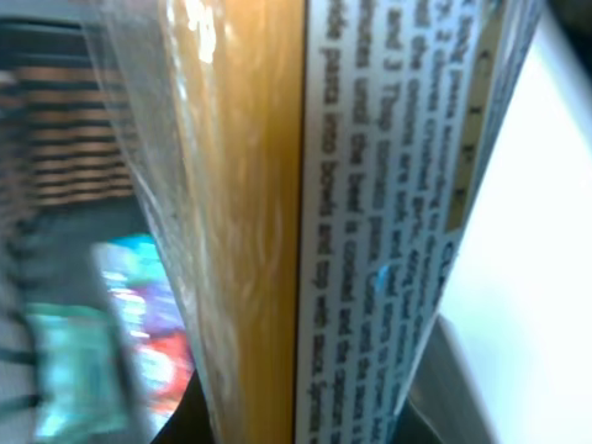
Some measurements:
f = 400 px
1. Is point (64, 307) more distant from the camera than 70 cm? (yes/no)
no
2. need distance point (107, 230) to point (104, 385)
Report lengths in centimeters.
about 16.5 cm
3. how far is point (123, 411) from point (64, 307) in real life
Report lengths in centimeters.
about 11.7 cm
4. Is point (107, 230) further back in the scene than point (158, 416)? (yes/no)
yes
